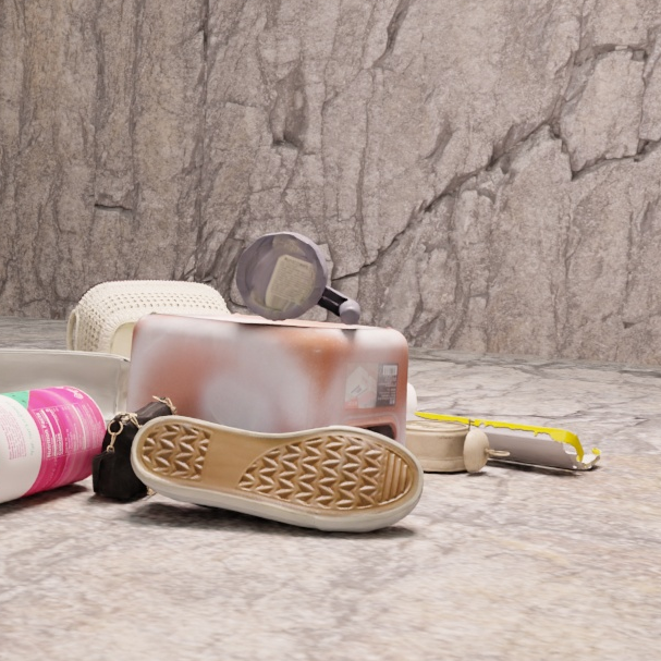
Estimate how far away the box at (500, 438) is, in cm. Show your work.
Opposite edges: (418, 418), (578, 440)
True size ≈ 18.6 cm
Apparent size = √((578 − 418)² + (440 − 418)²) = 162 px
Focal length ≈ 1000 px
Depth = focal length × true size / apparent size = 1000 × 18.6 / 162 = 114.8 cm
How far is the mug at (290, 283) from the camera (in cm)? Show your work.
Opposite edges: (242, 304), (359, 304)
True size ≈ 10.8 cm
Apparent size = 359 − 242 = 117 px
Depth = focal length × true size / apparent size = 1000 × 10.8 / 117 = 92.3 cm
